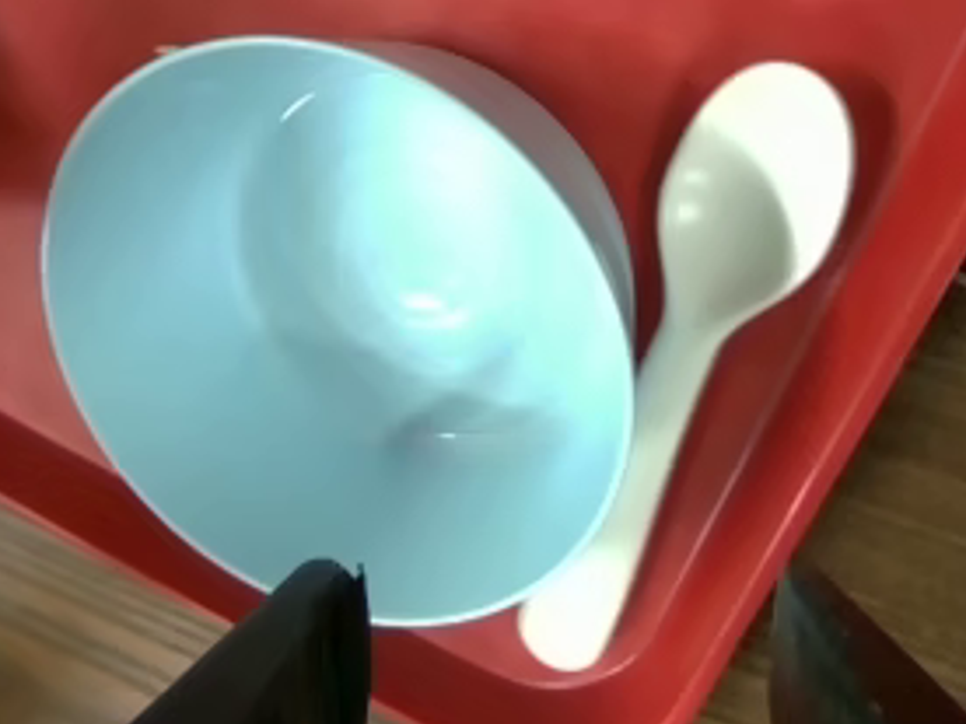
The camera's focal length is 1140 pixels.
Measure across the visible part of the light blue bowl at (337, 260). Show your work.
Real span ≈ 11.1 cm
Opposite edges: (50, 332), (628, 332)
Apparent span = 628 − 50 = 578 px
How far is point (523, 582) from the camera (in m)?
0.214
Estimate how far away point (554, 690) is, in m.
0.278
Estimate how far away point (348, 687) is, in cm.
9.2
